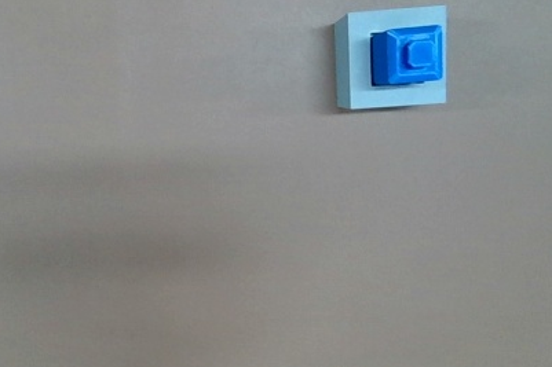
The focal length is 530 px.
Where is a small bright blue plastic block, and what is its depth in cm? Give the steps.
Pixel: (404, 58)
Opposite edges: (390, 10), (394, 106)
Span in pixels = √((394 - 390)² + (106 - 10)²) = 96 px
Physical span ≈ 8.9 cm
Distance = focal length · physical span / span in pixels = 530 · 8.9 / 96 = 49.1 cm
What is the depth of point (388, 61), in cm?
47.1
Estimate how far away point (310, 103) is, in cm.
58.5
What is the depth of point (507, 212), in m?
0.590
